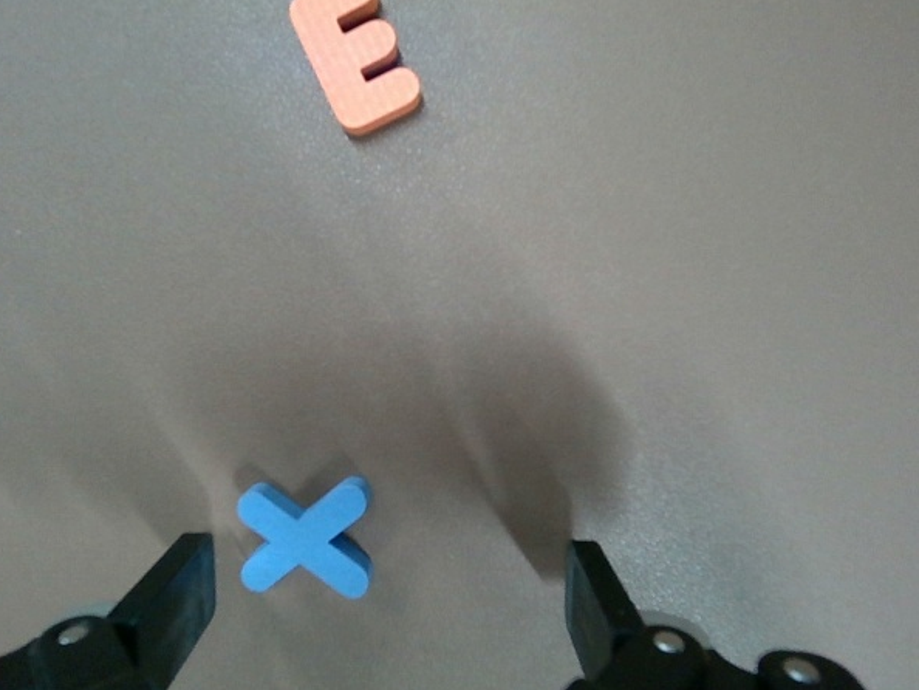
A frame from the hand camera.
Q: If the image is revealed gradually from the bottom up, which of the orange letter at (x=367, y=98) or the blue X-shaped letter at (x=308, y=539) appears first? Return JSON.
A: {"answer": "the blue X-shaped letter"}
Q: With pixel x increasing to the right, is the image centre's x minus the blue X-shaped letter at (x=308, y=539)'s x-coordinate negative or positive? Return JSON.
A: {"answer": "positive"}
